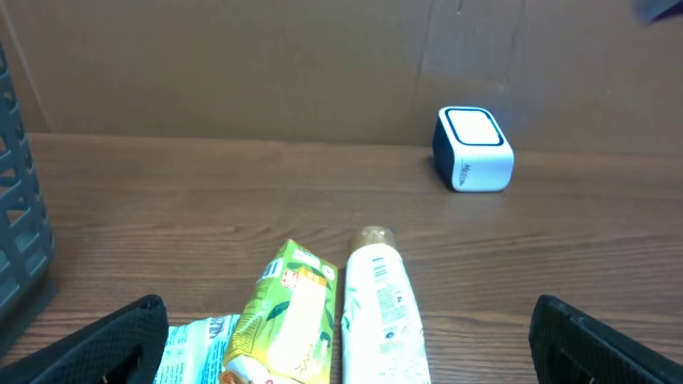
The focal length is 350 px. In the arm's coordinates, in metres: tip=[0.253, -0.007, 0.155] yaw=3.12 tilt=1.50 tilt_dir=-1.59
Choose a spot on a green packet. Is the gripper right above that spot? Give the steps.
Green packet: at (279, 353)
Spot straight below the gripper: below the picture
Offset right in the picture ≈ -0.031 m
Offset up in the picture ≈ 0.073 m
Picture right, in the arm's axes = (cos(yaw), sin(yaw)) = (cos(3.12), sin(3.12)) = (-1.000, 0.022)
Picture up, in the arm's axes = (-sin(yaw), cos(yaw)) = (-0.022, -1.000)
Move = offset right × picture right + offset up × picture up = -0.031 × (-1.000, 0.022) + 0.073 × (-0.022, -1.000) = (0.029, -0.074) m
Goal = tip + move = (0.253, -0.007) + (0.029, -0.074) = (0.282, -0.081) m
Length of the move = √(0.029² + (-0.074)²) = 0.079 m
Lined up (within 0.02 m)? 0.079 ≥ 0.02, so no
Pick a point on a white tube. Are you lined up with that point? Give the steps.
White tube: at (385, 356)
Spot straight below the gripper: below the picture
Offset right in the picture ≈ 0.039 m
Offset up in the picture ≈ 0.076 m
Picture right, in the arm's axes = (cos(yaw), sin(yaw)) = (cos(3.12), sin(3.12)) = (-1.000, 0.022)
Picture up, in the arm's axes = (-sin(yaw), cos(yaw)) = (-0.022, -1.000)
Move = offset right × picture right + offset up × picture up = 0.039 × (-1.000, 0.022) + 0.076 × (-0.022, -1.000) = (-0.041, -0.075) m
Goal = tip + move = (0.253, -0.007) + (-0.041, -0.075) = (0.212, -0.082) m
Length of the move = √((-0.041)² + (-0.075)²) = 0.085 m
Lined up (within 0.02 m)? 0.085 ≥ 0.02, so no
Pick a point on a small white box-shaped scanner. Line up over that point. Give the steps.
Small white box-shaped scanner: at (473, 150)
Spot straight below the gripper: below the picture
Offset right in the picture ≈ 0.186 m
Offset up in the picture ≈ 0.376 m
Picture right, in the arm's axes = (cos(yaw), sin(yaw)) = (cos(3.12), sin(3.12)) = (-1.000, 0.022)
Picture up, in the arm's axes = (-sin(yaw), cos(yaw)) = (-0.022, -1.000)
Move = offset right × picture right + offset up × picture up = 0.186 × (-1.000, 0.022) + 0.376 × (-0.022, -1.000) = (-0.194, -0.372) m
Goal = tip + move = (0.253, -0.007) + (-0.194, -0.372) = (0.059, -0.379) m
Length of the move = √((-0.194)² + (-0.372)²) = 0.420 m
Lined up before moving (within 0.02 m)? 0.420 ≥ 0.02, so no
